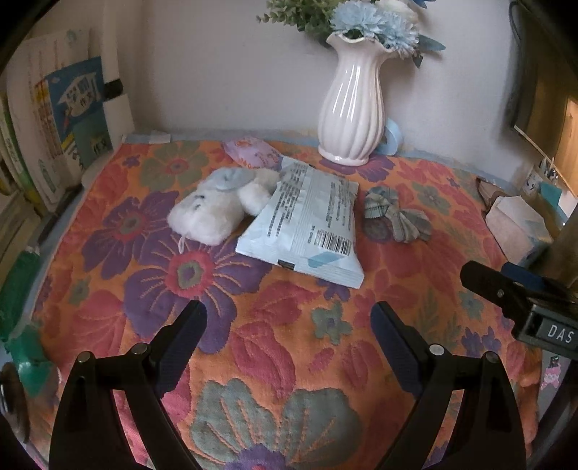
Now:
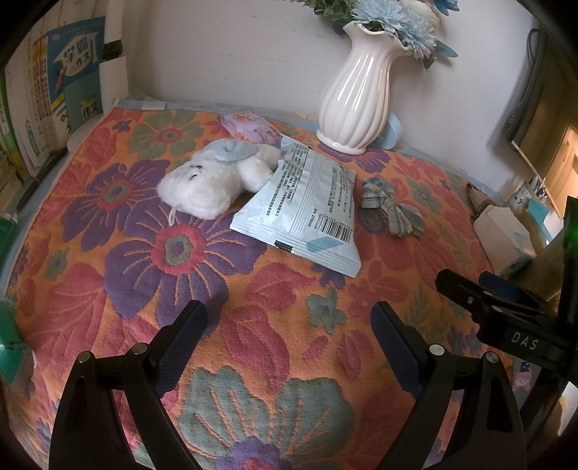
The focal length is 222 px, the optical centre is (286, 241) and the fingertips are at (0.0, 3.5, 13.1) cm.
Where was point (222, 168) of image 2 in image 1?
[222, 196]
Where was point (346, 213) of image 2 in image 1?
[345, 226]
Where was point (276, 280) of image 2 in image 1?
[282, 297]
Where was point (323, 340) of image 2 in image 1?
[328, 351]
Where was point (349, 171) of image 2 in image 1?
[350, 184]
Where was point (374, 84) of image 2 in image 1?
[365, 92]
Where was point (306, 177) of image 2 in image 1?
[303, 196]
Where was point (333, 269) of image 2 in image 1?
[337, 282]
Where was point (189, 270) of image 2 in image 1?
[199, 293]
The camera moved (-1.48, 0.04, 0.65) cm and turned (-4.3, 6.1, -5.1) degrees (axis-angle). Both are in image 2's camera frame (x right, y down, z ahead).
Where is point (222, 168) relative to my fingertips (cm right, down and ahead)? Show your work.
In image 1: (222, 196)
Lens distortion: too large to triangulate
Estimated depth: about 13.2 cm
Right of the camera: about -4.1 cm
Down from the camera: about -4.7 cm
Offset = (right, down, depth) - fingertips = (-4.1, -4.7, 13.2) - (0.0, 3.5, 13.1) = (-4.1, -8.2, 0.1) cm
Would closing now pinch that exact spot? no
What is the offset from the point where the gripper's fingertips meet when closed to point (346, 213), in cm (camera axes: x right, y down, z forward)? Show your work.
In image 1: (345, 226)
Lens distortion: small
With the camera's turn undone = (345, 226) rotated by (4.3, -6.1, 5.1) degrees = (322, 214)
Parallax in x = 322 - 346 = -24 px
Pixels from centre = 322 - 286 = 36 px
Depth = (focal length * move right - pixels from centre * move ahead) / parallax = (222 * (-1.48) - 36 * 0.65) / (-24) = (-328.56 - 23.4) / (-24) = -351.96 / (-24) = 14.7 cm
Right of the camera = (x - centre x) * depth / focal length = (346 - 286) * 14.7 / 222 = 4.0 cm
Down from the camera = (y - centre y) * depth / focal length = (213 - 241) * 14.7 / 222 = -1.9 cm
Offset = (right, down, depth) - fingertips = (4.0, -1.9, 14.7) - (0.0, 3.5, 13.1) = (4.0, -5.4, 1.6) cm
Would closing now pinch that exact spot? no
